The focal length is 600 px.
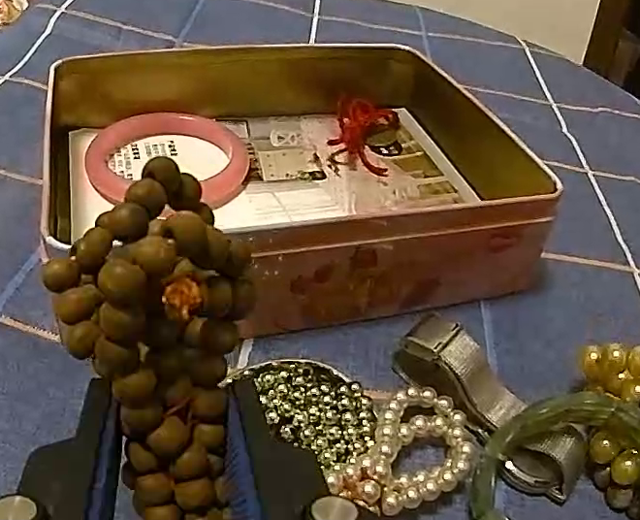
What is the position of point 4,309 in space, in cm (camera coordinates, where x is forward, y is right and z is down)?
(19.4, -11.3, 1.9)

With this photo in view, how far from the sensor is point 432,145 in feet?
1.07

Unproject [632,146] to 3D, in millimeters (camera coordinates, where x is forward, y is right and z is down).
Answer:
(383, 230, -77)

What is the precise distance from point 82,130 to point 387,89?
177 mm

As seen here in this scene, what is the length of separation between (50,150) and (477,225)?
16.3cm

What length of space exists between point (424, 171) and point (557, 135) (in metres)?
0.13

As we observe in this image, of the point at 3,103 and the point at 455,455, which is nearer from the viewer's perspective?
the point at 455,455

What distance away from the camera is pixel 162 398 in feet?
0.33

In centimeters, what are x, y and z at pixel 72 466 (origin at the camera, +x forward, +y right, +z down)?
(8.1, -3.6, 3.2)

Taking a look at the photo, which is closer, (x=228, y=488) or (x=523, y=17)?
(x=228, y=488)

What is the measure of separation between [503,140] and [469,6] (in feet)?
4.18

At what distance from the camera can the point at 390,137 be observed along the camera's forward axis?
333mm

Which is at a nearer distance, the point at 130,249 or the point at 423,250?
the point at 130,249

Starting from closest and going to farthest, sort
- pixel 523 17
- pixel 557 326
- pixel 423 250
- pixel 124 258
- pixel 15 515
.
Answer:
pixel 15 515, pixel 124 258, pixel 423 250, pixel 557 326, pixel 523 17

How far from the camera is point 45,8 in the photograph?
1.238ft

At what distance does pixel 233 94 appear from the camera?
12.40 inches

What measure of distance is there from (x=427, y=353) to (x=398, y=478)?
4.6 cm

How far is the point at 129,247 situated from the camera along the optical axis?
95 mm

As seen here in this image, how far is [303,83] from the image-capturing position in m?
0.33

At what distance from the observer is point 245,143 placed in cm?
31.0

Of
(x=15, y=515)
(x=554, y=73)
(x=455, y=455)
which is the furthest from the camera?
(x=554, y=73)

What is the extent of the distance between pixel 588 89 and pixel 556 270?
24.8 centimetres

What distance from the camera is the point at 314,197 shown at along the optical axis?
0.28m
